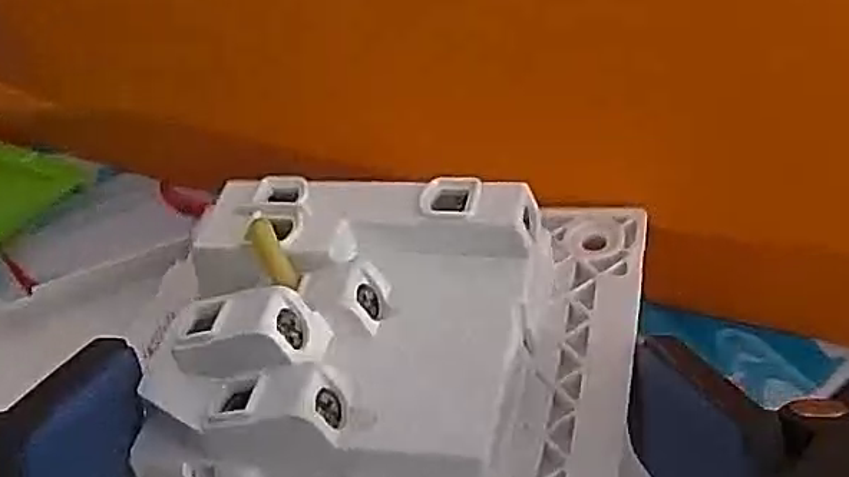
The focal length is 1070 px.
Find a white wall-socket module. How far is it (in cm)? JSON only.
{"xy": [405, 398], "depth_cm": 11.9}
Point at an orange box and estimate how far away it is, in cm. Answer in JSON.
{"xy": [605, 25], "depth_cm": 17.1}
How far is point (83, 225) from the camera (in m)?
0.22
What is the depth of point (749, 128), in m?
0.17
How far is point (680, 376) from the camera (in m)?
0.11
